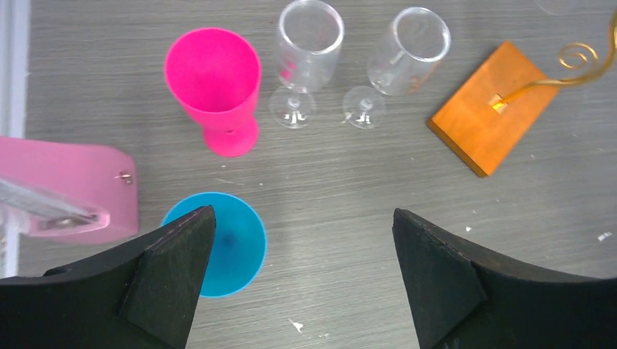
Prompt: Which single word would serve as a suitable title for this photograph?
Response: Drinkware

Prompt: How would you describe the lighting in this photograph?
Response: Bright and fairly even

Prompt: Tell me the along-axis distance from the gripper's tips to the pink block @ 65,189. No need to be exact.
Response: 3 in

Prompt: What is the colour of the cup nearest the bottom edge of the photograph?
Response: The cup is bright blue.

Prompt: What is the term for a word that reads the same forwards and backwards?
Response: Such a word is called a palindrome.

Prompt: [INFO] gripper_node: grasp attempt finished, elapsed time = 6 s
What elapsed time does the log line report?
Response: 6 s

